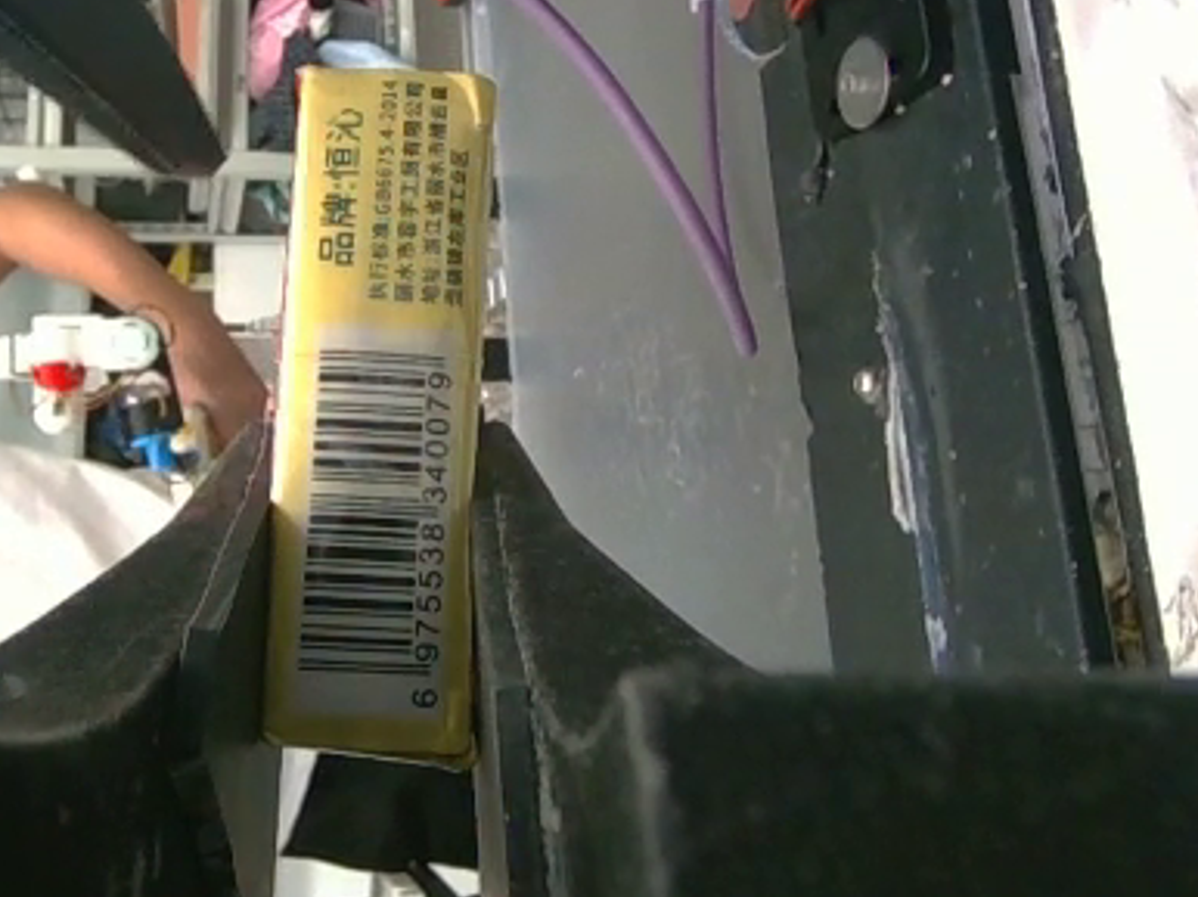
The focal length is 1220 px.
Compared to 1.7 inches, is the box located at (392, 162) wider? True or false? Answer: False
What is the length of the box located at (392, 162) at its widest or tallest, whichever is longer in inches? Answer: About 2.5 inches
